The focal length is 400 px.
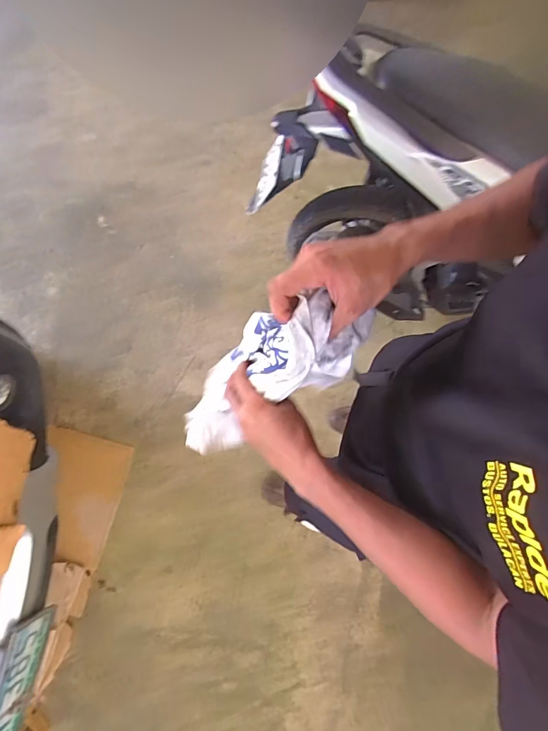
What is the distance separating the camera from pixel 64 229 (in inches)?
62.45

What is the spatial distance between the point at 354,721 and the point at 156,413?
1251 mm

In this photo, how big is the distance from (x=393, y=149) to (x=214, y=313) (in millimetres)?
900

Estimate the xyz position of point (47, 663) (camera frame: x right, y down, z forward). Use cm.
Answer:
(-77.6, 101.9, 137.7)

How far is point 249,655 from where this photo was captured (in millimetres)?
1363

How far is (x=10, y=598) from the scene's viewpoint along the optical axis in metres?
0.940

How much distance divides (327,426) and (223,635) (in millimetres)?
797

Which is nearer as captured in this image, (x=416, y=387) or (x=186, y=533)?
(x=416, y=387)

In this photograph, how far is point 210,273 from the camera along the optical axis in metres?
1.691

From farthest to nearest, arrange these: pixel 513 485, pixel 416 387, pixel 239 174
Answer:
pixel 239 174, pixel 416 387, pixel 513 485

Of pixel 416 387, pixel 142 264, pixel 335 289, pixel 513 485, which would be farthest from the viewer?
pixel 142 264

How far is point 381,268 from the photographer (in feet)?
1.284

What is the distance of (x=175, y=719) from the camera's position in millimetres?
1313

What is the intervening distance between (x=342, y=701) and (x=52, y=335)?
1.609 metres

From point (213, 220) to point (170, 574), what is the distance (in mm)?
1418

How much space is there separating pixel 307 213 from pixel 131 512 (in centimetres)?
117.2

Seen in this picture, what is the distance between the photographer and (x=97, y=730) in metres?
1.319

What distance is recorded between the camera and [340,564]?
1.445 m

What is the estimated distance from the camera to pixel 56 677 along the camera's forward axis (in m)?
1.351

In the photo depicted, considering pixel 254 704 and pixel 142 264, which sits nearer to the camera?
pixel 254 704

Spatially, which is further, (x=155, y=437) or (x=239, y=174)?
(x=239, y=174)

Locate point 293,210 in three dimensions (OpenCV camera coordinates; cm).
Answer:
(8.4, -67.1, 173.7)

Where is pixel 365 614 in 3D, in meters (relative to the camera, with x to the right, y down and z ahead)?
(0.321, 0.875, 1.416)
